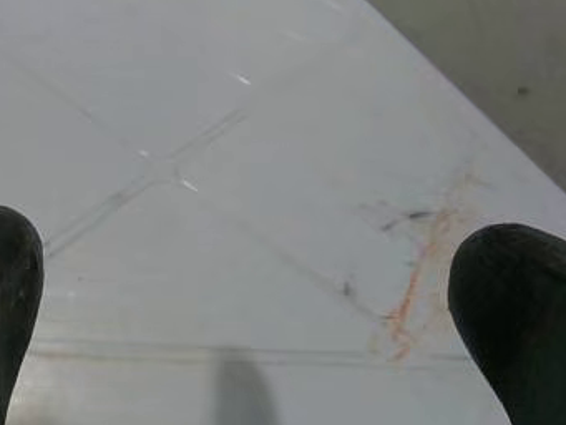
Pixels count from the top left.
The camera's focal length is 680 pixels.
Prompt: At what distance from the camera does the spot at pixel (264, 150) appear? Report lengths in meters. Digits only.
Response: 0.335

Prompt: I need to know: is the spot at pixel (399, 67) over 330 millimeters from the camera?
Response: yes

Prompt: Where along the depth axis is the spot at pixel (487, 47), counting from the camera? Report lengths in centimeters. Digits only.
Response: 87.1

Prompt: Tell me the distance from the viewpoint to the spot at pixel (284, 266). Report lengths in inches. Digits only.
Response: 10.4

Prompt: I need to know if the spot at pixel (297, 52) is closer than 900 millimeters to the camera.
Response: yes

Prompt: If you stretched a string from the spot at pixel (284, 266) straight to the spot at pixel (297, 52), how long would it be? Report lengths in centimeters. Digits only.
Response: 24.7

